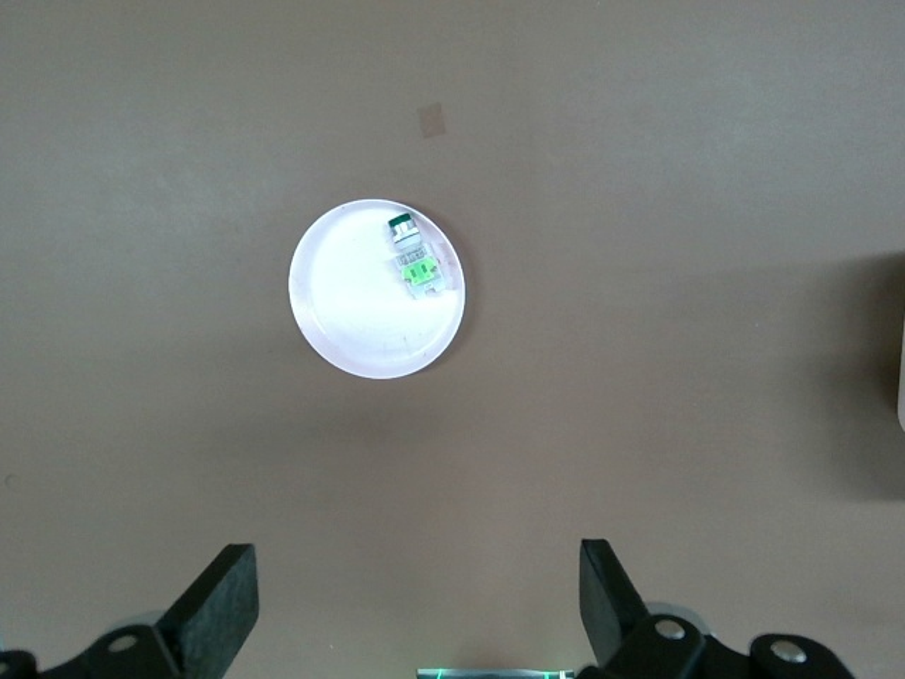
Estimate the vertical offset, in the end effector's frame, from the end-effector axis to the plate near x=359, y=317. Tell me briefly. Answer: Just 5.5 cm up.
Say whether the plate is left of the gripper. Answer: Yes
how far do I still have to push forward to be even with the plate
Tell me briefly. Answer: About 42.8 cm, forward only.
